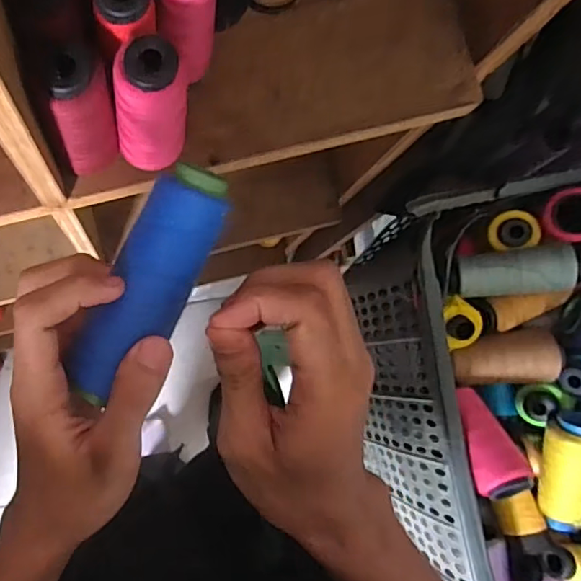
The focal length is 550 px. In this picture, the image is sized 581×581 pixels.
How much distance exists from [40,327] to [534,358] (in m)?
0.56

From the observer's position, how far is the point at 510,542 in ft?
2.15

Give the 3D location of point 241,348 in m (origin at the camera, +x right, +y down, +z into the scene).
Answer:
(-0.024, 0.024, 0.230)

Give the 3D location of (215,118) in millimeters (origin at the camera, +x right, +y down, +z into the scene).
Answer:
(-61, -125, 408)

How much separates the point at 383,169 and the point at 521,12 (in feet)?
0.82

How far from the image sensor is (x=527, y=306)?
26.06 inches

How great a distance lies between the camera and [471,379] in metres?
0.65

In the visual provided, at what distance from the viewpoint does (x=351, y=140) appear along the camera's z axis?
1.466ft

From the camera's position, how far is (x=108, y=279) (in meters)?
0.22

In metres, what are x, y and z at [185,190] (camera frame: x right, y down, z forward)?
(-0.047, -0.041, 0.228)

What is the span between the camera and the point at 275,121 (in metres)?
0.42

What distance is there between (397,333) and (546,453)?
0.600ft

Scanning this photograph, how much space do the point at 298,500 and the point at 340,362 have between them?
0.07 metres

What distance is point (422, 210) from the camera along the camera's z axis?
2.004 feet

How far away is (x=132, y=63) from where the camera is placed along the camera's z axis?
0.29 meters

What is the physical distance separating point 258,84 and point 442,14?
0.15m

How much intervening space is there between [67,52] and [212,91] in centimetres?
14.0

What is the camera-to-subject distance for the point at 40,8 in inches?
11.10
